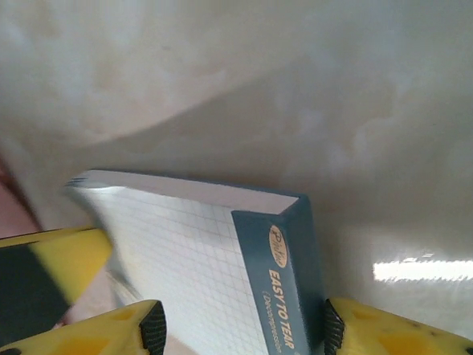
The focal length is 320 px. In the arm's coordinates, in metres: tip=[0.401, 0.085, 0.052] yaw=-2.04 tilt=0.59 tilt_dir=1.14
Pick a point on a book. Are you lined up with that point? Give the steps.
Book: pixel (226, 255)
Where the gripper would land: (255, 299)
Error right in the image: about -0.012 m
Error up in the image: about 0.011 m
Image right, in the arm's axes = (cos(yaw), sin(yaw)) = (cos(-2.04), sin(-2.04)) = (-0.452, -0.892)
Image up, in the arm's axes = (-sin(yaw), cos(yaw)) = (0.892, -0.452)
Move = error right * image right + error up * image up = -0.012 * (-0.452, -0.892) + 0.011 * (0.892, -0.452) = (0.015, 0.006) m
New position = tip + move = (0.401, 0.085) + (0.015, 0.006) = (0.416, 0.091) m
Length of the move = sqrt(0.015^2 + 0.006^2) = 0.016 m
Lined up (within 0.02 m)? 0.016 < 0.02, so yes
